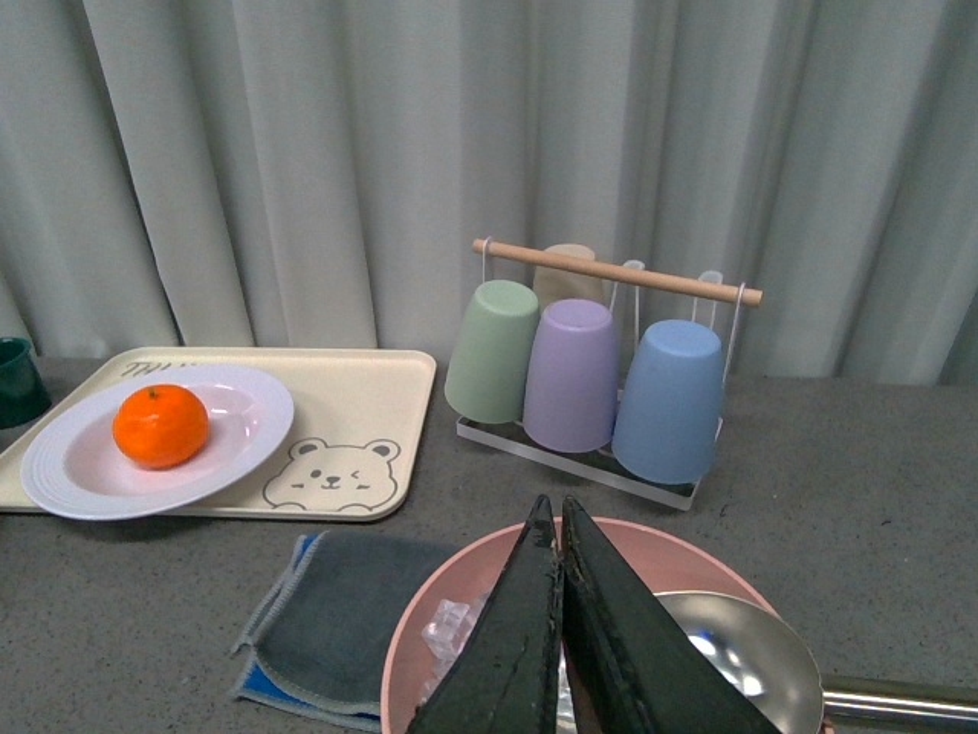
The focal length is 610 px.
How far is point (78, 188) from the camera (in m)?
0.616
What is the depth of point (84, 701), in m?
0.367
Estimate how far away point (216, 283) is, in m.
0.675
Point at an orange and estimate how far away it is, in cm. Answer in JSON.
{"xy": [161, 424], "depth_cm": 52.3}
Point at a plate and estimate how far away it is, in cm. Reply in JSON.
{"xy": [77, 473], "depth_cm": 52.8}
